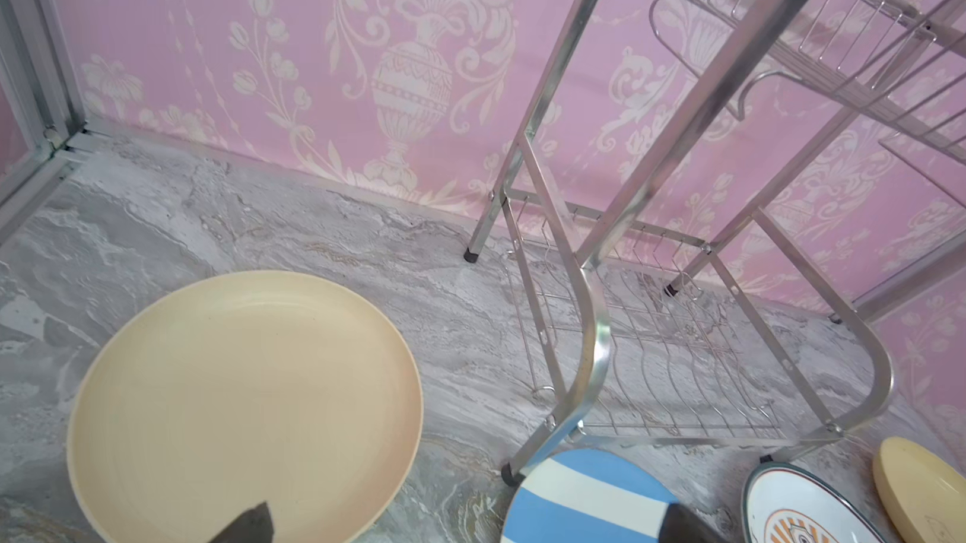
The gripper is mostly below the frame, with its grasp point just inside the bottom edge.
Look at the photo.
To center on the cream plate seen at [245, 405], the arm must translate left.
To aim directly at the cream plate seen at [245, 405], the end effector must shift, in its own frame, down.
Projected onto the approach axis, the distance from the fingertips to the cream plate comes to 0.151 m.
